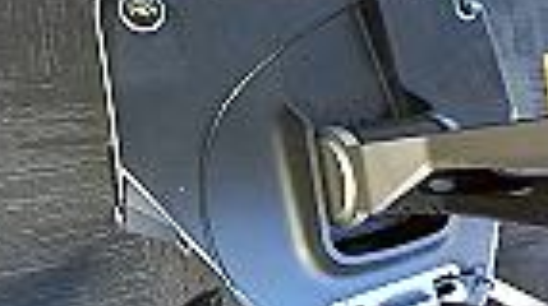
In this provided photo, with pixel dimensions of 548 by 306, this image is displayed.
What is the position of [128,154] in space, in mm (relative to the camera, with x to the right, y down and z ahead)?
(-167, 2, 389)

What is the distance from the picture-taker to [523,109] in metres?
1.052

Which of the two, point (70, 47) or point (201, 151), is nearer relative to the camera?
point (201, 151)

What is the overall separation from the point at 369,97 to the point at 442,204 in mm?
276

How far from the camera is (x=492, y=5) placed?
1028mm

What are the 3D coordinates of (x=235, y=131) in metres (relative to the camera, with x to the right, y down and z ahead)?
(-0.049, -0.027, 0.437)

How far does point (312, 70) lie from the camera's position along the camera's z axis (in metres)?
0.529

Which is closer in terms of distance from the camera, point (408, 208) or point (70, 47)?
point (408, 208)

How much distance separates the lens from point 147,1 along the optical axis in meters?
0.417

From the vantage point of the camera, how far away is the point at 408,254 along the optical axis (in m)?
0.483

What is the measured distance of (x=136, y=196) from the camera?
15.54 inches

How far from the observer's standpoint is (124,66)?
1.328 ft

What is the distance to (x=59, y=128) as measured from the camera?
626mm

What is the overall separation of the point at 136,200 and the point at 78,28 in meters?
0.438

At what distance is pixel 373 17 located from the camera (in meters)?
0.573

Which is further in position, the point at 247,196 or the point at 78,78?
the point at 78,78

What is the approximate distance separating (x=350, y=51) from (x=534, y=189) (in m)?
0.364

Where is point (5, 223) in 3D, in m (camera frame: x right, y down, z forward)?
(-0.478, 0.126, 0.591)

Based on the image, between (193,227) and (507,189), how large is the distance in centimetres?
31.1

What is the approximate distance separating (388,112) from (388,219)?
16.9cm

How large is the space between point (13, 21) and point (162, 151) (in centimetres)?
46.2
